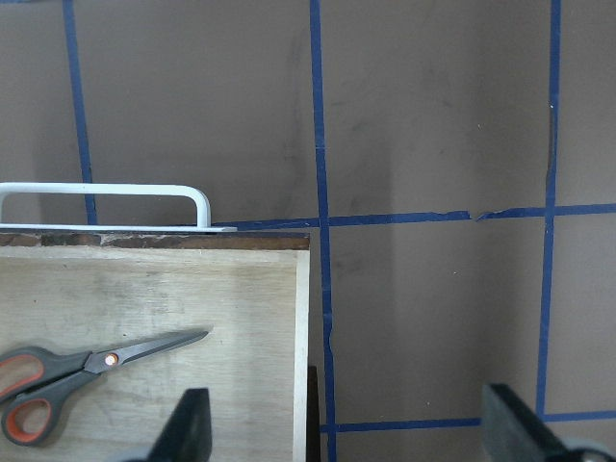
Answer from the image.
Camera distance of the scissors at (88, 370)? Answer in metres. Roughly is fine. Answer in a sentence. The distance from the camera to the scissors at (88, 370) is 0.35m.
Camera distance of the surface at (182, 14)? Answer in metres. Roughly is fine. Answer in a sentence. The distance from the camera to the surface at (182, 14) is 0.44m.
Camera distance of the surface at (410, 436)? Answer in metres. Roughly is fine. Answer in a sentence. The distance from the camera to the surface at (410, 436) is 0.51m.
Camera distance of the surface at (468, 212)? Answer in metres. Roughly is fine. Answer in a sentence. The distance from the camera to the surface at (468, 212) is 0.47m.
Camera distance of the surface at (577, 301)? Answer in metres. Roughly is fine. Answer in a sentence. The distance from the camera to the surface at (577, 301) is 0.49m.
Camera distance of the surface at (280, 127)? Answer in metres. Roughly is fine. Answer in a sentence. The distance from the camera to the surface at (280, 127) is 0.46m.
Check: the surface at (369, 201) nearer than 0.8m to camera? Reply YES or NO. YES.
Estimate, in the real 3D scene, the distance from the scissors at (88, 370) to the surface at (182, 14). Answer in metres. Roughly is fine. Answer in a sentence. In the real scene, the scissors at (88, 370) and the surface at (182, 14) are separated by 0.34m, point to point.
